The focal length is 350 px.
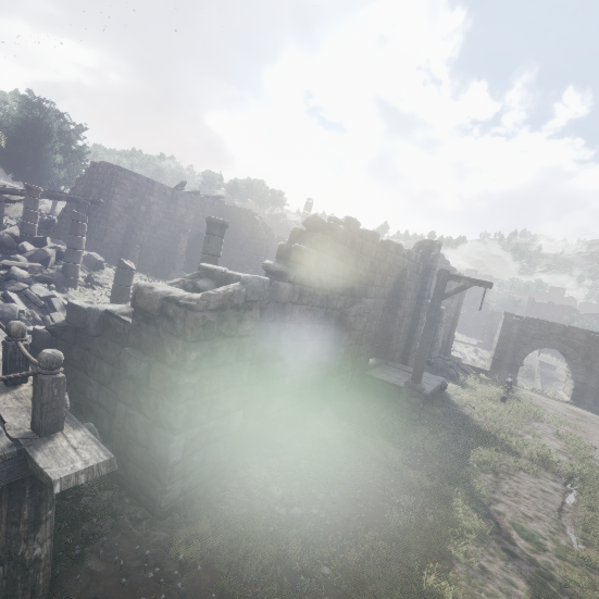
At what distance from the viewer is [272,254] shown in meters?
38.9

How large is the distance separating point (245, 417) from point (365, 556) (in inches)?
121

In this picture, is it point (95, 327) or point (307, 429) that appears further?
point (307, 429)

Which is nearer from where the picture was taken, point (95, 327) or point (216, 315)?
point (216, 315)

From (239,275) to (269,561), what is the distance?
418 cm

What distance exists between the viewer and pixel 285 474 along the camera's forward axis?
21.8ft

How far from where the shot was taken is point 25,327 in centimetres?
410

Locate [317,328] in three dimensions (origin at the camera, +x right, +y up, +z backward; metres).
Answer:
(0.47, -0.74, -8.60)

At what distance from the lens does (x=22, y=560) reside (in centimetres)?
337

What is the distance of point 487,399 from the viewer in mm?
15537

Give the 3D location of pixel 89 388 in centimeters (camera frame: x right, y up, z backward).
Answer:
(-391, -167, -665)

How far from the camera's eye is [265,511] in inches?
218

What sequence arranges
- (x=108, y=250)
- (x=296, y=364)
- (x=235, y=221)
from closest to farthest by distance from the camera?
1. (x=296, y=364)
2. (x=108, y=250)
3. (x=235, y=221)

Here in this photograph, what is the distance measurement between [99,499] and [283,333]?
13.1ft

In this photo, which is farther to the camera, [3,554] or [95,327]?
[95,327]

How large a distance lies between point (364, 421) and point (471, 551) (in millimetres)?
4735

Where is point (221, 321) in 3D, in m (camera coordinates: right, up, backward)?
(-1.14, -0.33, -5.17)

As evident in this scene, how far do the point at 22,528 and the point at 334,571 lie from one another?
3683mm

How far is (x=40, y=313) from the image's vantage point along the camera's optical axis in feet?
32.3

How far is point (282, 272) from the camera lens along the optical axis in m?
7.03

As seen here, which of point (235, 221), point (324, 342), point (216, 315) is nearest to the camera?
point (216, 315)

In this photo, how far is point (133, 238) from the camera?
25.1 meters

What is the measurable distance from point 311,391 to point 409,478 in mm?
3090
